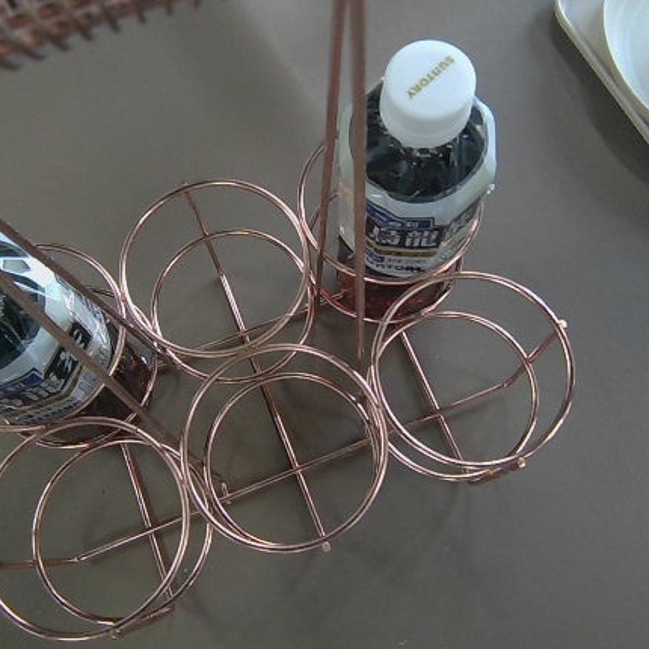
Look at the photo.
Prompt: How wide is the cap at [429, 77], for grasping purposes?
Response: Around 3.0 cm, I'd say.

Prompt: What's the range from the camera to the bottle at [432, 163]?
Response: It's 25.1 cm away.

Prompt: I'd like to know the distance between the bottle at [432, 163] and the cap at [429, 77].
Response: I get 3.4 cm.

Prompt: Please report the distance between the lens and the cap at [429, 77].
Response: Close to 22.5 cm.

